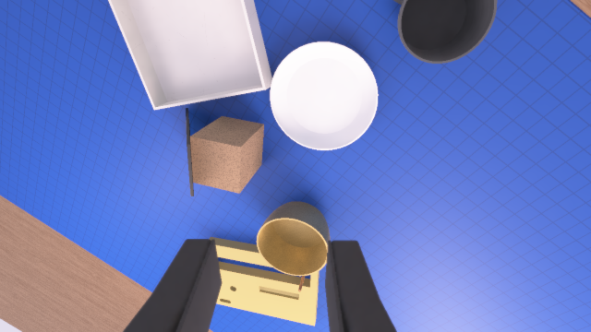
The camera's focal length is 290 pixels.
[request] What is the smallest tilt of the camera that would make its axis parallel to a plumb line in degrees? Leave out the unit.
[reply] 30
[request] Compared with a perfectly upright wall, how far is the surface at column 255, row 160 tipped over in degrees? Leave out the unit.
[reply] 0
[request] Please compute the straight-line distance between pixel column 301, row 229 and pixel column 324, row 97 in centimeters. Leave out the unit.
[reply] 23.2
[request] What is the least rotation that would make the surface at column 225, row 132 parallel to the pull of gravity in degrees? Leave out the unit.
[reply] 0
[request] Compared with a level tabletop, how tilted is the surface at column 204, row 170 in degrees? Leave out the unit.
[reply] 0
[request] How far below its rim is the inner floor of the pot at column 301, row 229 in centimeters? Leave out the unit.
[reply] 5.5
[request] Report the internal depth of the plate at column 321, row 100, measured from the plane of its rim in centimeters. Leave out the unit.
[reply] 1.4
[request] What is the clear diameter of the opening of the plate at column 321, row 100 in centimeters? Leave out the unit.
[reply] 13.9
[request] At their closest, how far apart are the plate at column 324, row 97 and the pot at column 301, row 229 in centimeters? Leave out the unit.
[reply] 9.9
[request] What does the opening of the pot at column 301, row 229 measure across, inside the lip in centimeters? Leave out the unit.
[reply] 11.1
